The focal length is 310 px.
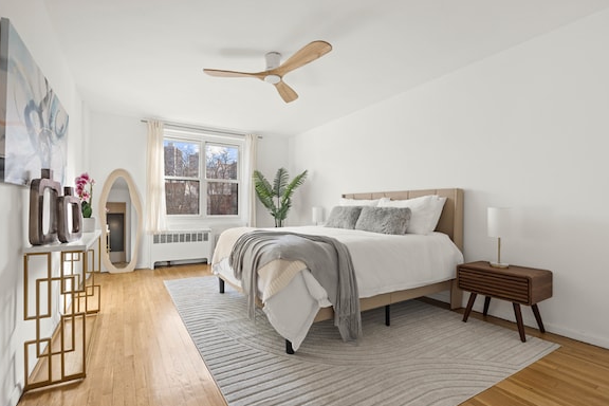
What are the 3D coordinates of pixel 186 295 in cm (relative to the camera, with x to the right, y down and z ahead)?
(-137, 108, 363)

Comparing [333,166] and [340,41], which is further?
[333,166]

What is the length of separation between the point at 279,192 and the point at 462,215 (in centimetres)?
354

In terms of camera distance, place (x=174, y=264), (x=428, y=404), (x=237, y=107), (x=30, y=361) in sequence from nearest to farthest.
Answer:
1. (x=428, y=404)
2. (x=30, y=361)
3. (x=237, y=107)
4. (x=174, y=264)

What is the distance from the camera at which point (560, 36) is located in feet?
8.55

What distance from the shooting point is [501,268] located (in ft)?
8.81

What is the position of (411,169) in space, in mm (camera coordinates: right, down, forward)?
(1342, -414, 3896)

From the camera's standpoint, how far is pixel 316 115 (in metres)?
5.10

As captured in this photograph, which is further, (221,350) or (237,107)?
(237,107)

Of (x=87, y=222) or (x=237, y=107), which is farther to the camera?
(x=237, y=107)

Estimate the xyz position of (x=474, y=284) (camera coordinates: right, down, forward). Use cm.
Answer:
(149, 72, 272)

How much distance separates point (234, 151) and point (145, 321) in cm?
401

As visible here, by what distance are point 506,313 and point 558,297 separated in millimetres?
458

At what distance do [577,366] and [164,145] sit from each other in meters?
5.94

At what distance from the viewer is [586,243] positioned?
7.99 ft

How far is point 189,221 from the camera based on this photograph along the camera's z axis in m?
5.73

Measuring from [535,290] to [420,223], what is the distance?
3.79ft

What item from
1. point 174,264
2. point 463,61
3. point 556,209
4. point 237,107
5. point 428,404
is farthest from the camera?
point 174,264

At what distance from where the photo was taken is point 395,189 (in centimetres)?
410

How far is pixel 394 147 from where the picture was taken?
414 cm

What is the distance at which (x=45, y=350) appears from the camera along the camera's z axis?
7.28 feet

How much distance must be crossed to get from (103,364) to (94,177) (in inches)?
145

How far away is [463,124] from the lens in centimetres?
334
